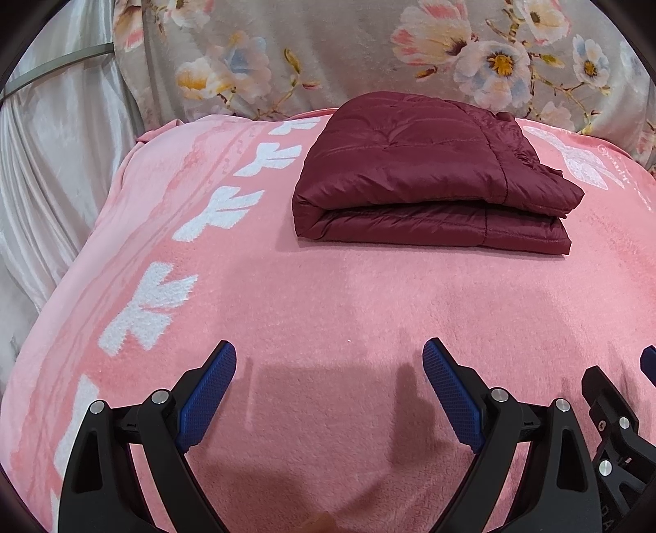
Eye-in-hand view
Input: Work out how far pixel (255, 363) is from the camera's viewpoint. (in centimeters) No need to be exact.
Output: Approx. 14 cm
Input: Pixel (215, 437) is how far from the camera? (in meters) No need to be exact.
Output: Approx. 0.11 m
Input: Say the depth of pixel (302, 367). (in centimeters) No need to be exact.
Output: Approx. 13 cm
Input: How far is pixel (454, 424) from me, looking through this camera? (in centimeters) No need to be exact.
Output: Approx. 7 cm
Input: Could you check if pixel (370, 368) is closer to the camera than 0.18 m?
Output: Yep
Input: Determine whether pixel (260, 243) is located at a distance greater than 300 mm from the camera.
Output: Nope
